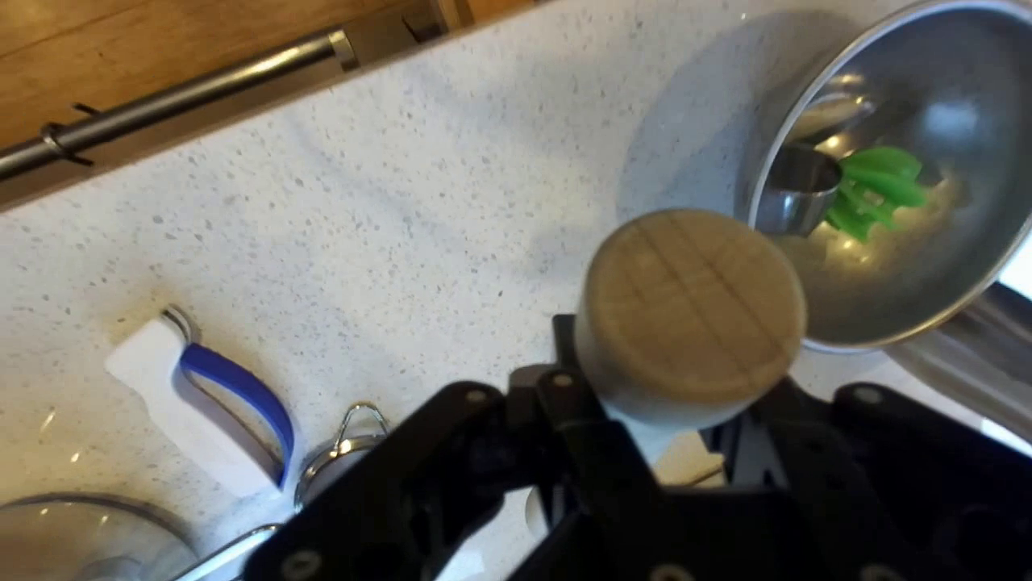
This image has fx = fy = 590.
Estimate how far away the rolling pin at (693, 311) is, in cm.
11.6
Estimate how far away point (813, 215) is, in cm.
37.0
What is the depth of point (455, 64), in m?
0.307
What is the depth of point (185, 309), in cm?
33.5
